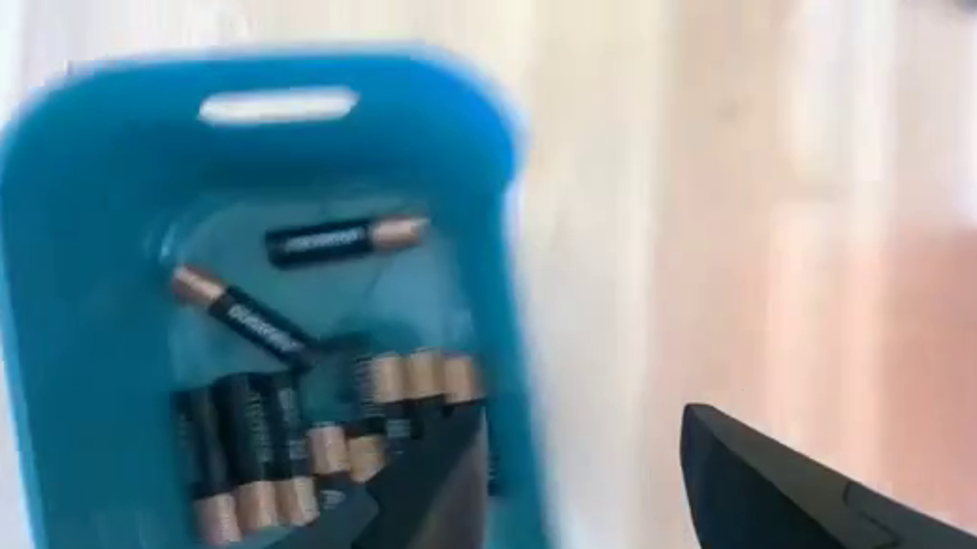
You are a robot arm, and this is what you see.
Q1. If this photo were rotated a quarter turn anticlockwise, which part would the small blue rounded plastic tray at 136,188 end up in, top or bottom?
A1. bottom

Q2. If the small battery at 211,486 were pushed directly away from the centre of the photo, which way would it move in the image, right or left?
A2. left

